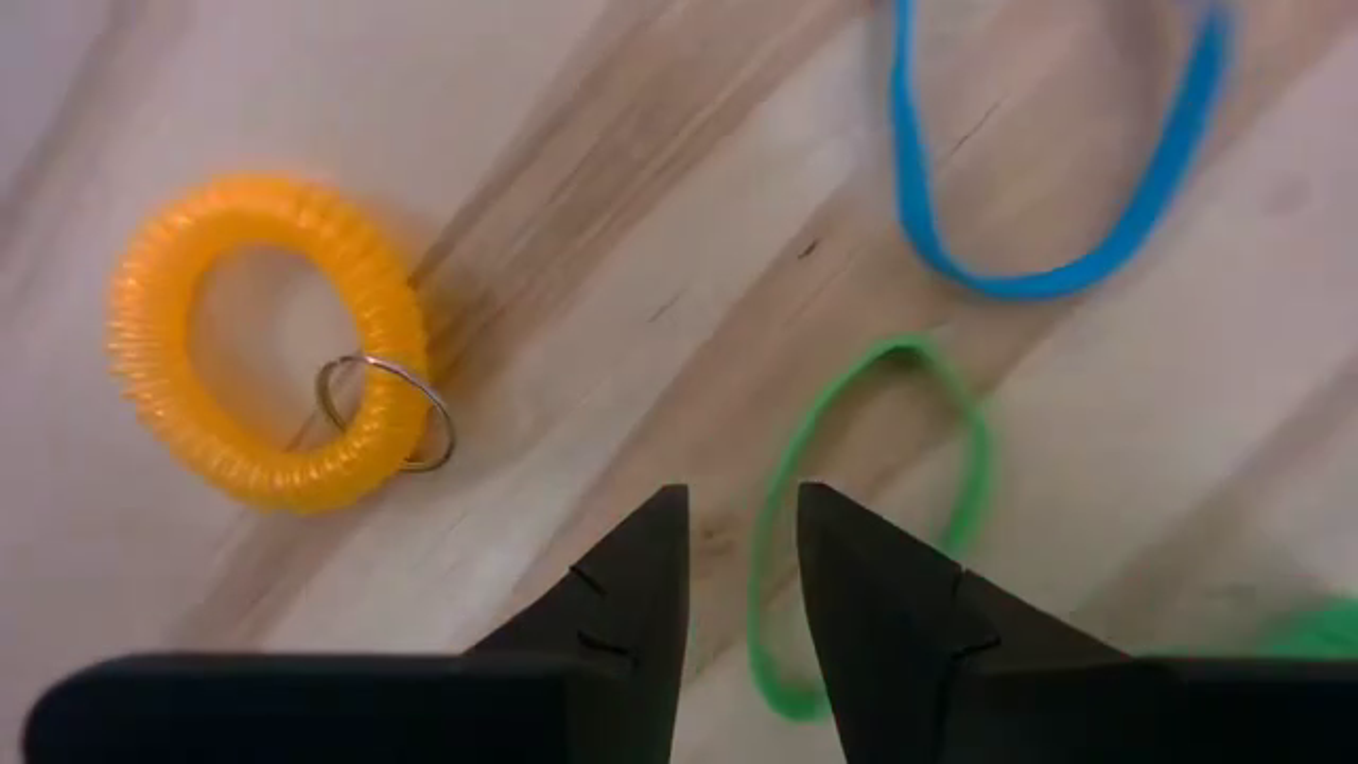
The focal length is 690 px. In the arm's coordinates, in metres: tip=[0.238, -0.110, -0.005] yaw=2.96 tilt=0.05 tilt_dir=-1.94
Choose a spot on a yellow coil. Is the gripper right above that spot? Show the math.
Yellow coil: at (251, 211)
Going straight down, the gripper lands at: (741, 475)
Error right in the picture ≈ -0.076 m
Error up in the picture ≈ 0.046 m
Picture right, in the arm's axes = (cos(yaw), sin(yaw)) = (cos(2.96), sin(2.96)) = (-0.984, 0.181)
Picture up, in the arm's axes = (-sin(yaw), cos(yaw)) = (-0.181, -0.984)
Move = error right × picture right + error up × picture up = -0.076 × (-0.984, 0.181) + 0.046 × (-0.181, -0.984) = (0.066, -0.059) m
Goal = tip + move = (0.238, -0.110) + (0.066, -0.059) = (0.304, -0.169) m
Distance to move = √(0.066² + (-0.059)²) = 0.089 m
Lined up (within 0.02 m)? 0.089 ≥ 0.02, so no
